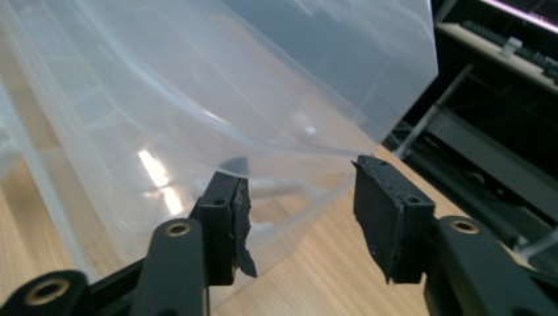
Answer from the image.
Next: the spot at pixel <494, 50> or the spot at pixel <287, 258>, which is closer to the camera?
spot at pixel <287, 258>

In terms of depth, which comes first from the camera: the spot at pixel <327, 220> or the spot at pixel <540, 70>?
spot at pixel <327, 220>

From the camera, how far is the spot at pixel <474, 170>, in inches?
71.8

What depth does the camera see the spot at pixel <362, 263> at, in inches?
11.2

